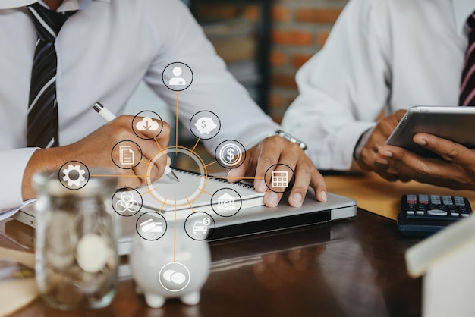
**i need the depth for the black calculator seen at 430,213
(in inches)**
42.8 in

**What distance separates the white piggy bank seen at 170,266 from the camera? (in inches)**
33.0 in

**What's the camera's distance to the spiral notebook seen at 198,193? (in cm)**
108.3 cm

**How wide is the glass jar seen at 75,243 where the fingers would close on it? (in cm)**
7.6 cm

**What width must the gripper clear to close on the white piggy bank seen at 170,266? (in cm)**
7.6 cm

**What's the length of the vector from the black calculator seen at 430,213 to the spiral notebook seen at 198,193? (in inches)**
11.2 in

